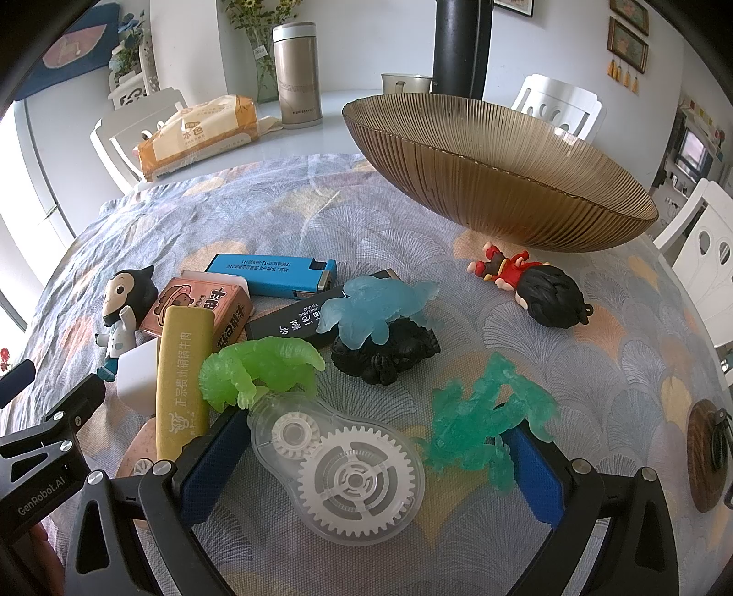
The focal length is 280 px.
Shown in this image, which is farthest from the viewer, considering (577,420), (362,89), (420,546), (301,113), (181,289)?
(362,89)

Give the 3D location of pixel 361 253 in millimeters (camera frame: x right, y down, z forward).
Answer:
(-5, -44, 168)

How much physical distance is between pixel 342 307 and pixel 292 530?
8.8 centimetres

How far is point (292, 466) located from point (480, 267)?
13.6 cm

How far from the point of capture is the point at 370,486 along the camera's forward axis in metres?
0.085

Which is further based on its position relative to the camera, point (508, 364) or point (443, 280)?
point (443, 280)

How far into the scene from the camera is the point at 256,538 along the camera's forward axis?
0.079 meters

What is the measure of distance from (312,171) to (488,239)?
0.175m

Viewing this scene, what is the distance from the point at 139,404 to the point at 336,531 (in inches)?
3.91

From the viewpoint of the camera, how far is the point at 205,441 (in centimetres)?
7.8

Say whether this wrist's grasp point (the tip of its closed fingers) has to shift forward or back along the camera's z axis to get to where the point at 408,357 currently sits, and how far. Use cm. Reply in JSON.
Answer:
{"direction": "back", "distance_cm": 2.8}

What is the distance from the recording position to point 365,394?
0.382 feet

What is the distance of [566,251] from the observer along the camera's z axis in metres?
0.131

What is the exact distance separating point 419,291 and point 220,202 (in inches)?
8.35

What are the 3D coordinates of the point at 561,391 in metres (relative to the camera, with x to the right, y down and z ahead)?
(0.094, 0.032, 0.113)

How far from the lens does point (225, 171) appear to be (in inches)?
10.16

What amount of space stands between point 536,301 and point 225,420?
14.7cm

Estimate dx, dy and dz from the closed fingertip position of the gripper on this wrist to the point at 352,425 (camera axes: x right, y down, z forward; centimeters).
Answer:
(-0.7, -0.1, -3.3)

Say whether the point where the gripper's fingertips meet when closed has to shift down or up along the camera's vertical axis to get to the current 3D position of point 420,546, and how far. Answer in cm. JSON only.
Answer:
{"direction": "down", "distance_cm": 4.4}

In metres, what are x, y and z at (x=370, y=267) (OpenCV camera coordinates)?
(0.001, -0.034, 0.161)

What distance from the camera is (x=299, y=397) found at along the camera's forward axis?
99mm

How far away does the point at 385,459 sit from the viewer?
0.089 m

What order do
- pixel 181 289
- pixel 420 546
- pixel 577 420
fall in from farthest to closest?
pixel 181 289, pixel 577 420, pixel 420 546

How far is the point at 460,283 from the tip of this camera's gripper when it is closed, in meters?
0.083

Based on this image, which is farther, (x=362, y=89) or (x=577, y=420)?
(x=362, y=89)

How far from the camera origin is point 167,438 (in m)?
0.080

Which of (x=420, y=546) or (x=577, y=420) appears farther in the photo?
(x=577, y=420)
